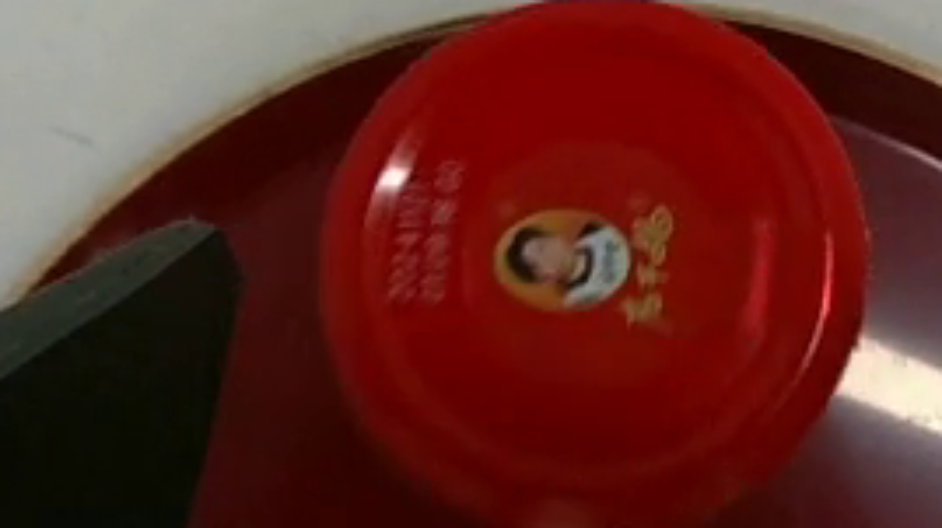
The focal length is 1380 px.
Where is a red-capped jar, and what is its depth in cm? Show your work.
Location: (597, 232)
Edges: (323, 270), (863, 270)
Size in pixels = 863 - 323 = 540 px
Actual size: about 6.4 cm
Depth = focal length * actual size / size in pixels = 1380 * 6.4 / 540 = 16.4 cm
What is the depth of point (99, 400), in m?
0.11
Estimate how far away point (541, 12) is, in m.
0.17
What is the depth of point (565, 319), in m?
0.16
